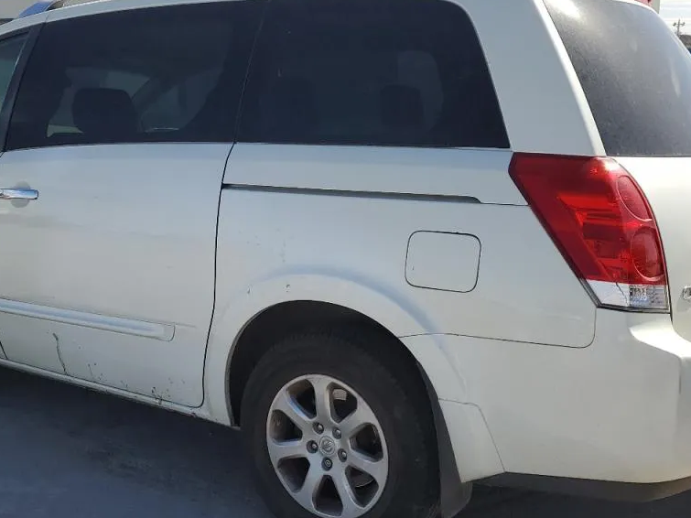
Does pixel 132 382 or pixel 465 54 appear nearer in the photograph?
pixel 465 54

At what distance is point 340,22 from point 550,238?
3.72 ft

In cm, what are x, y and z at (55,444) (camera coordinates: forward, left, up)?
(406, 133, -85)

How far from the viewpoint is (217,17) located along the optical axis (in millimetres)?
3557

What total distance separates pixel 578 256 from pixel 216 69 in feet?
5.32

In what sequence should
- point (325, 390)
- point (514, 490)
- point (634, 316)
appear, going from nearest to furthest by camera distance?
point (634, 316)
point (325, 390)
point (514, 490)

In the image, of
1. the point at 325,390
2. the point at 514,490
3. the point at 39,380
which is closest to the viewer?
the point at 325,390

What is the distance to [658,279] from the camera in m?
2.68

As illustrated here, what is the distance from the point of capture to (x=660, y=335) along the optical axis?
8.72 ft

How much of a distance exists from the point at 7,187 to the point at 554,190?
2.41 metres

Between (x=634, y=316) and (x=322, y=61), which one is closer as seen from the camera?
(x=634, y=316)

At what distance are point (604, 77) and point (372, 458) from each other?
1450 millimetres

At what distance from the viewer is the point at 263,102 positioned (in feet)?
10.9

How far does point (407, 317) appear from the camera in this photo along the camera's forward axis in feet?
9.47

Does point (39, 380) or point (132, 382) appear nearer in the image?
point (132, 382)

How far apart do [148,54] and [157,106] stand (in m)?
0.27

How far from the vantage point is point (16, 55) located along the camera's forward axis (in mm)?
4121

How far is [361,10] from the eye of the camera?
10.5 ft

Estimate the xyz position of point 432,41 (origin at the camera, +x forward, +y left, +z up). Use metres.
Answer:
(3.03, -0.28, 0.72)

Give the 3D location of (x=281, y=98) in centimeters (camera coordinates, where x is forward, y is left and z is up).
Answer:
(330, 23, 58)

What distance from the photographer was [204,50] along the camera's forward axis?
357 centimetres

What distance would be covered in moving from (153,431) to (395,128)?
2074 millimetres

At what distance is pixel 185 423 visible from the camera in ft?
14.5
